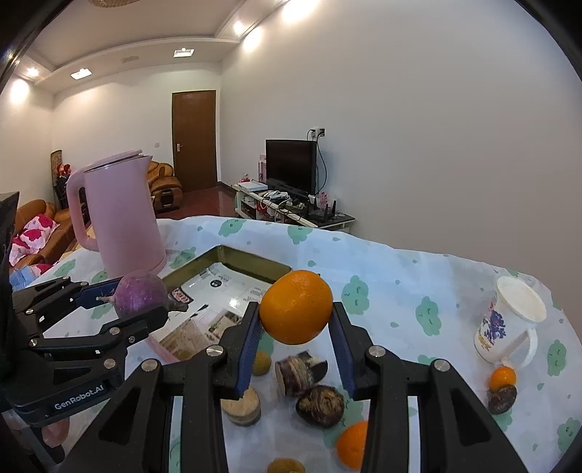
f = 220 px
Checking: how far is the point at [123, 245] from my camera right now? I need it in cm. Format: JSON
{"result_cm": 30.2}

Checking: how far is the point at [321, 345] from my camera right now? I need it in cm. Format: JSON
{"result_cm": 25.2}

Checking: how far is the point at [451, 189] from my camera right now? I need it in cm. Format: JSON
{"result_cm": 96.9}

Checking: how far is the point at [245, 271] from my camera right now? I need it in cm. Format: JSON
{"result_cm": 37.0}

Checking: how far is the point at [323, 117] from my camera right now? I need it in cm. Format: JSON
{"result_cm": 160.5}

